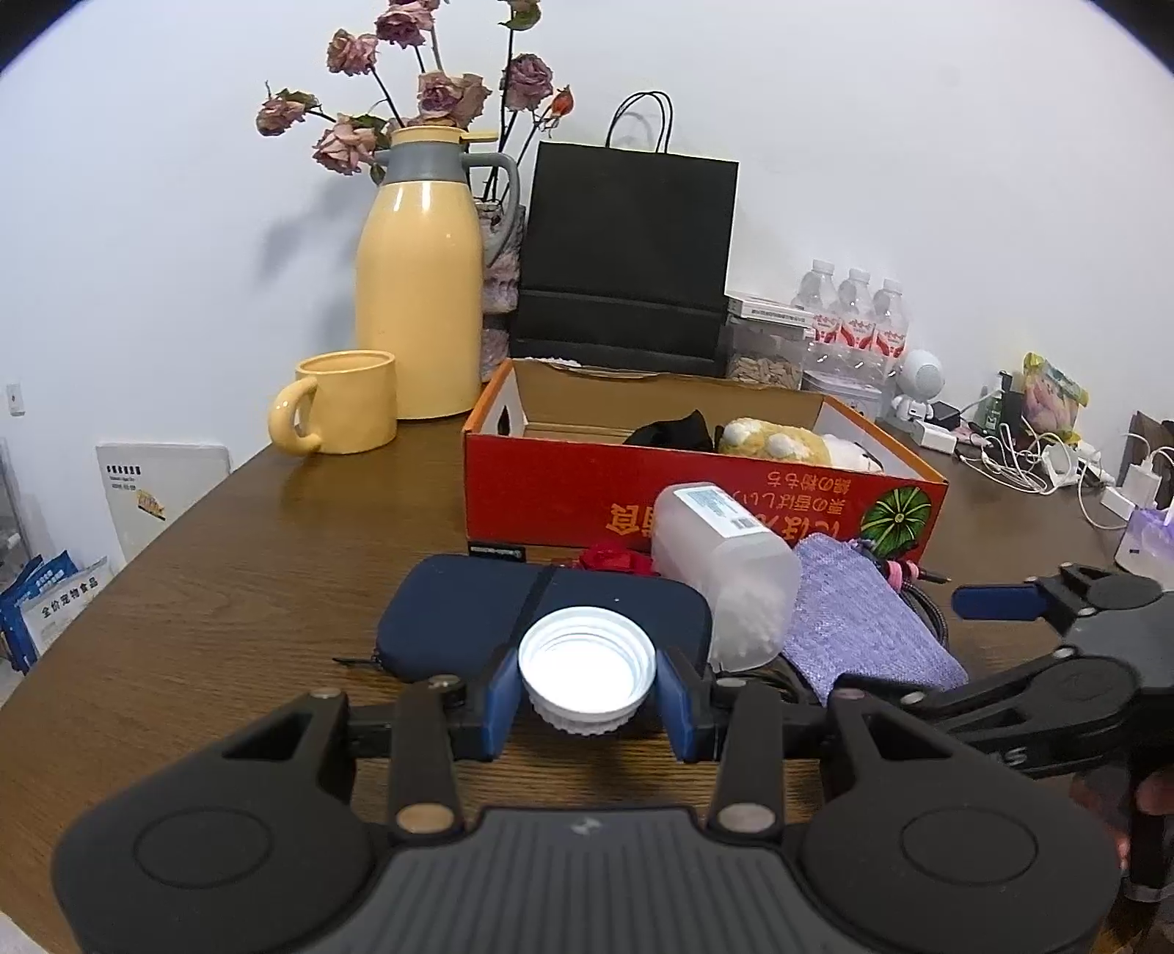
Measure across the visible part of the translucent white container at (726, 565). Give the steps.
Real size ≈ 9.8 cm
Opposite edges: (679, 484), (778, 652)
Size in the image = √((778 - 679)² + (652 - 484)²) = 195 px
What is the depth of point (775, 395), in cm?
51.6
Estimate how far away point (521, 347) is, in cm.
66.6
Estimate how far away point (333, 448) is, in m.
0.441
